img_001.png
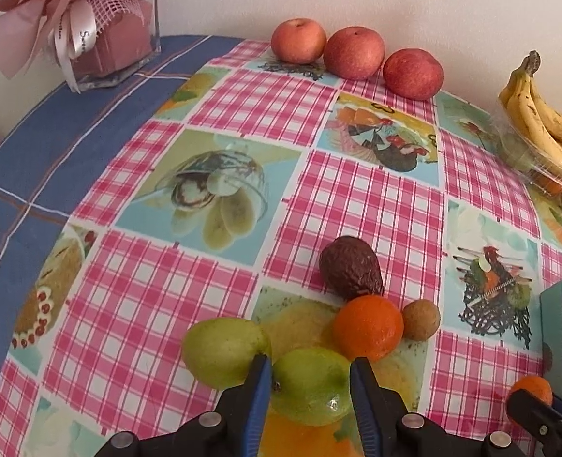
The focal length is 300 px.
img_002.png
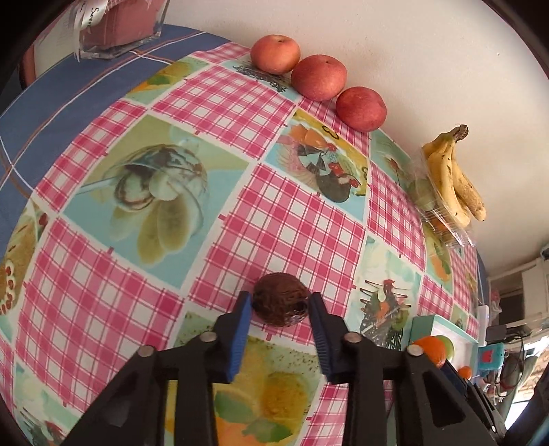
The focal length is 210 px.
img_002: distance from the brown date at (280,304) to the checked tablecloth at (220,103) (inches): 7.7
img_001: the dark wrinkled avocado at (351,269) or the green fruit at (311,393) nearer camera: green fruit
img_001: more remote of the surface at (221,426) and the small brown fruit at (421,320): small brown fruit at (421,320)
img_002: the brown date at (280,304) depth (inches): 4.7
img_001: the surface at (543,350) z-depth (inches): 6.2
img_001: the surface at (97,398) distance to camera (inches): 5.2
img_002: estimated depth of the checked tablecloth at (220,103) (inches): 6.9
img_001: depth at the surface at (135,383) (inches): 5.6
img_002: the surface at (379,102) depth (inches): 9.1
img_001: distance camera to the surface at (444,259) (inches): 7.9
